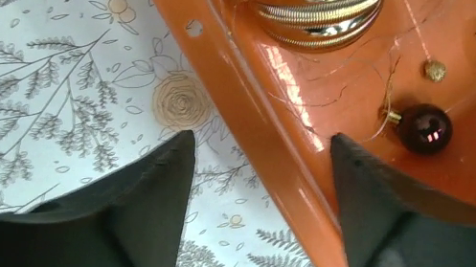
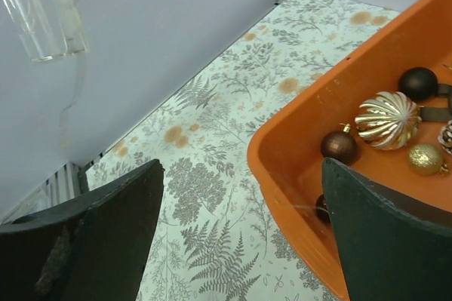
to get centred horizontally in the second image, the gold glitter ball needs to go left.
